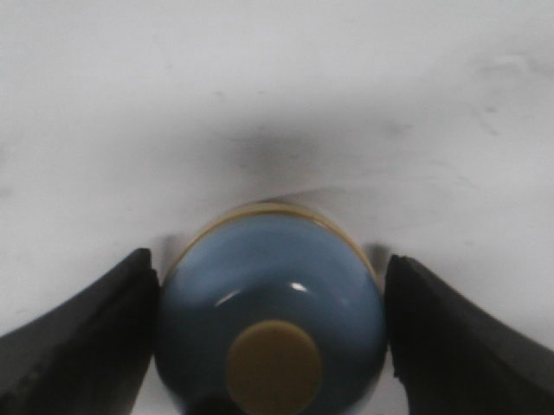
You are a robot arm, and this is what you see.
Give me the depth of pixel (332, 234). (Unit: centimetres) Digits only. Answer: 10.8
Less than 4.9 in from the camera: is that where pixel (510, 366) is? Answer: Yes.
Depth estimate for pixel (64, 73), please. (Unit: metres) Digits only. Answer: 0.136
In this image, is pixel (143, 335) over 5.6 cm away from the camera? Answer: Yes.
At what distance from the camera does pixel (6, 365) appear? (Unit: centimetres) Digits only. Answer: 6.6
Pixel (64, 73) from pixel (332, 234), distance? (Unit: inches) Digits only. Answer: 3.9
